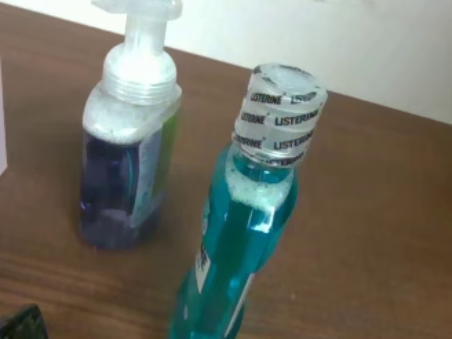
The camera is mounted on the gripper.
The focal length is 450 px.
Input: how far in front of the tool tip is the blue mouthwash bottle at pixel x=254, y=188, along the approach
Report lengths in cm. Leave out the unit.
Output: 9.3
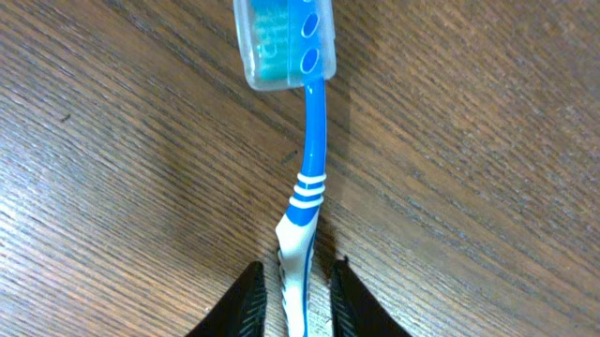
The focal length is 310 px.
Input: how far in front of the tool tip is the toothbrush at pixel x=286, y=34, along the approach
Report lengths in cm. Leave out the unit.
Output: 1.8
